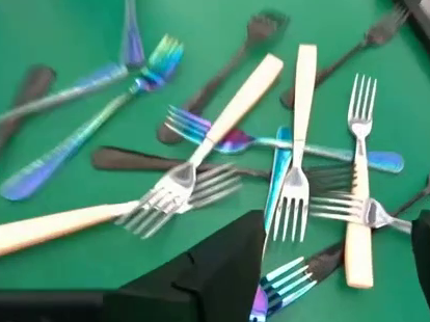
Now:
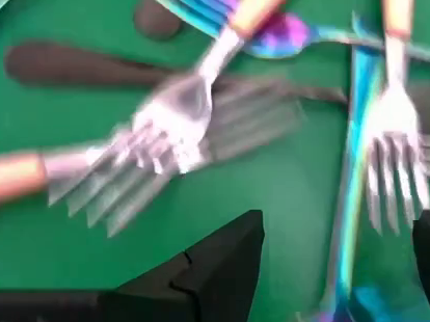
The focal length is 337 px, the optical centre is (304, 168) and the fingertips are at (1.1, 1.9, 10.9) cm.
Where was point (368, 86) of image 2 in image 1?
[282, 168]
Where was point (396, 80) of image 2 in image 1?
[296, 164]
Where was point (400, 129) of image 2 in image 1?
[297, 191]
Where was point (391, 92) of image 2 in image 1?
[293, 171]
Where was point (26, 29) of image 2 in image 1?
[101, 141]
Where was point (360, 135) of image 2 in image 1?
[274, 194]
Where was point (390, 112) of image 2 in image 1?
[292, 182]
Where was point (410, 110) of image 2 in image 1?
[304, 180]
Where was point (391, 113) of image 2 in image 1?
[293, 182]
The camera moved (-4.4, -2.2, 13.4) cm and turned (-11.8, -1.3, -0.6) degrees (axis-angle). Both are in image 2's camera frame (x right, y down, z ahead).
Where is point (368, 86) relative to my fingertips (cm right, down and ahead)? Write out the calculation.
In image 1: (282, 168)
Lens distortion: small
Without the rotation = (282, 168) rotated by (11.8, 1.3, 0.6) degrees = (290, 97)
Parallax in x = 290 - 368 = -78 px
Pixels from centre = 290 - 304 = -14 px
Depth = (focal length * move right - pixels from centre * move ahead) / parallax = (337 * (-4.4) - (-14) * 13.4) / (-78) = (-1482.8 - (-187.6)) / (-78) = -1295.2 / (-78) = 16.6 cm
Right of the camera = (x - centre x) * depth / focal length = (368 - 304) * 16.6 / 337 = 3.2 cm
Down from the camera = (y - centre y) * depth / focal length = (86 - 168) * 16.6 / 337 = -4.0 cm
Offset = (right, down, depth) - fingertips = (3.2, -4.0, 16.6) - (1.1, 1.9, 10.9) = (2.1, -5.9, 5.7) cm
Between the fingers? no
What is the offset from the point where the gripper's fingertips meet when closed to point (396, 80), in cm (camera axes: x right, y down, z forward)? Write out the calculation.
In image 1: (296, 164)
Lens distortion: small
Without the rotation = (296, 164) rotated by (11.8, 1.3, 0.6) degrees = (304, 93)
Parallax in x = 304 - 396 = -92 px
Pixels from centre = 304 - 304 = 0 px
Depth = (focal length * move right - pixels from centre * move ahead) / parallax = (337 * (-4.4) - 0 * 13.4) / (-92) = (-1482.8 - 0) / (-92) = -1482.8 / (-92) = 16.1 cm
Right of the camera = (x - centre x) * depth / focal length = (396 - 304) * 16.1 / 337 = 4.4 cm
Down from the camera = (y - centre y) * depth / focal length = (80 - 168) * 16.1 / 337 = -4.2 cm
Offset = (right, down, depth) - fingertips = (4.4, -4.2, 16.1) - (1.1, 1.9, 10.9) = (3.3, -6.1, 5.2) cm
Between the fingers? no
